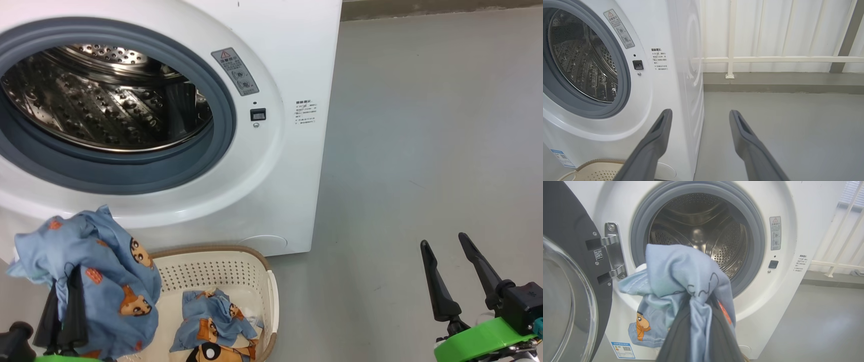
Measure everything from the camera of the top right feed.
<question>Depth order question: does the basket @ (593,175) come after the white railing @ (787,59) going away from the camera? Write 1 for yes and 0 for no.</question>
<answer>0</answer>
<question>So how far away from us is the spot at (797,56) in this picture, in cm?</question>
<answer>The spot at (797,56) sits 108.0 cm from the camera.</answer>
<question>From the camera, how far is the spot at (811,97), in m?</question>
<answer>The spot at (811,97) sits 0.999 m from the camera.</answer>
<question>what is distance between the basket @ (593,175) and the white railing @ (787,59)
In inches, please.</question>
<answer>As the crow flies, the basket @ (593,175) to the white railing @ (787,59) is 50.6 in.</answer>
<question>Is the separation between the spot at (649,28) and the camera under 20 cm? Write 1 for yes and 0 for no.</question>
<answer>0</answer>
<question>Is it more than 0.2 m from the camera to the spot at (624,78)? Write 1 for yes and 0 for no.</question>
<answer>1</answer>
